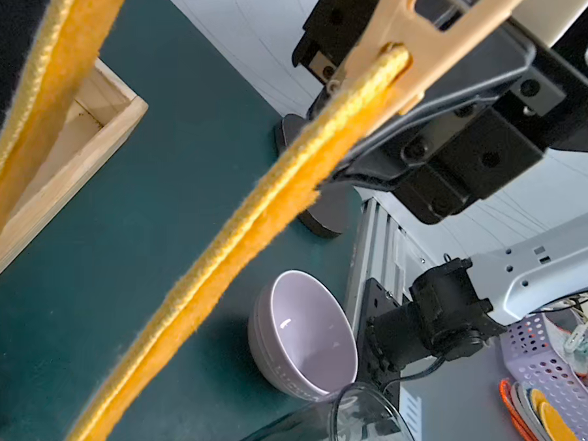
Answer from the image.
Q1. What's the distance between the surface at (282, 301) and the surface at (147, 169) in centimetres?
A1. 19.3 centimetres

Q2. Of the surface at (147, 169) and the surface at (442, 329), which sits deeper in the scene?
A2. the surface at (442, 329)

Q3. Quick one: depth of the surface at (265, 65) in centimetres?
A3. 75.1 centimetres

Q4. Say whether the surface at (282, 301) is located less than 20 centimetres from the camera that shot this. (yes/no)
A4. no

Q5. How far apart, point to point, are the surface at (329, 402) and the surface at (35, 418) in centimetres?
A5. 19.1 centimetres

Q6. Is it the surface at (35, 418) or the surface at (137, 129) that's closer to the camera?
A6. the surface at (35, 418)

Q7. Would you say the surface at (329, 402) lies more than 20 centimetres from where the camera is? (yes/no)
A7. yes

